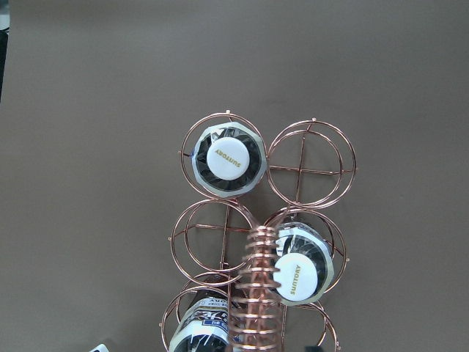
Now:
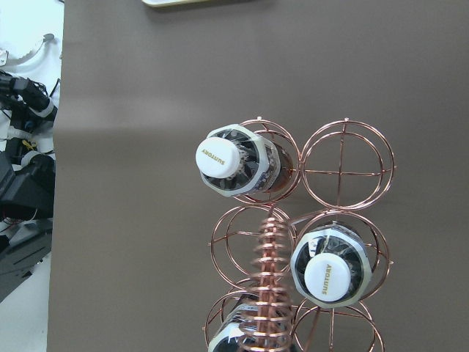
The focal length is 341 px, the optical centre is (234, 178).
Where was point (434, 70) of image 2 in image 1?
out of view
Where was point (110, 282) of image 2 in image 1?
[59, 194]
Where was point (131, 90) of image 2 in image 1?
out of view
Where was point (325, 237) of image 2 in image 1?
moved
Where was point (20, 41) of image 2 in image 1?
out of view
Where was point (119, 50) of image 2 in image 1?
out of view
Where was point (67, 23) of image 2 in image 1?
out of view
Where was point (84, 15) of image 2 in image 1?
out of view
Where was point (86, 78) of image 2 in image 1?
out of view
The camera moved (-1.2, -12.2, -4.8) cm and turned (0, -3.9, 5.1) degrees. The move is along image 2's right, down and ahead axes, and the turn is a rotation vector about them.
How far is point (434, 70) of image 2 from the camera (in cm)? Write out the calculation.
Same point in image 1: out of view, so can't triangulate
Depth ≈ 46.7 cm
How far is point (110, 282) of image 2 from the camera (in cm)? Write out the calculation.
Same point in image 1: (59, 194)
Lens distortion: small
Corrected for the turn = (59, 194) rotated by (0, 3.9, -5.1) degrees = (89, 207)
Shift in y = 207 − 282 = -75 px
Pixels from centre = 207 − 178 = 29 px
Depth = (focal length × move down − pixels from centre × move ahead) / shift = (341 × (-12.2) − 29 × (-4.8)) / (-75) = (-4160.2 − (-139.2)) / (-75) = -4021 / (-75) = 53.6 cm
